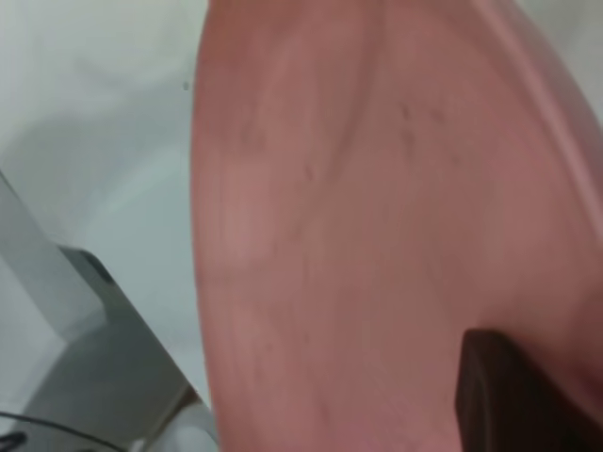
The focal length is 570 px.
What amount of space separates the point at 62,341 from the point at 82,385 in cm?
9.1

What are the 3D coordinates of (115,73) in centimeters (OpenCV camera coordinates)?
(-13.6, -11.8, 43.5)

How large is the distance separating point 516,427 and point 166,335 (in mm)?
302

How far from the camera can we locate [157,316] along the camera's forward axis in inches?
14.59

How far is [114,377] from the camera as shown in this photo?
3.308ft

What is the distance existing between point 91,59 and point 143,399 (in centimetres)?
77.4

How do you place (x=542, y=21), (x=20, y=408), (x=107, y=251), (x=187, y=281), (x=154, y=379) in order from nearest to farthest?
(x=542, y=21)
(x=187, y=281)
(x=107, y=251)
(x=20, y=408)
(x=154, y=379)

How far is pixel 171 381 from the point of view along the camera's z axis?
1109 mm

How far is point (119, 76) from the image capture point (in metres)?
0.43

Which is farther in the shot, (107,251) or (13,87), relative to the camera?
(13,87)

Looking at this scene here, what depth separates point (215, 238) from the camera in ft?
0.85

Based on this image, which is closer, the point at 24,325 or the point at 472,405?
the point at 472,405

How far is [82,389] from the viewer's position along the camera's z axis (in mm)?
963

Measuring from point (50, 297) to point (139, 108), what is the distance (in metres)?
0.63

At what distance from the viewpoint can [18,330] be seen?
90.9 cm

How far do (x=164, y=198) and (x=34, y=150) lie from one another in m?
0.15

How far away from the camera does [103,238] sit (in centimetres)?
40.7

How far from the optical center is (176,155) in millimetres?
391

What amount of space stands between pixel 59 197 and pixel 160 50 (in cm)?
13.4

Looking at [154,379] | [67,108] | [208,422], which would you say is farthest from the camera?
[154,379]

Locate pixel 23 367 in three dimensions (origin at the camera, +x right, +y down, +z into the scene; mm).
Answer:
(-427, 215, 903)

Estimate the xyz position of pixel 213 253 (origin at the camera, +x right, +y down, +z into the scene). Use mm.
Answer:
(-38, 11, 261)
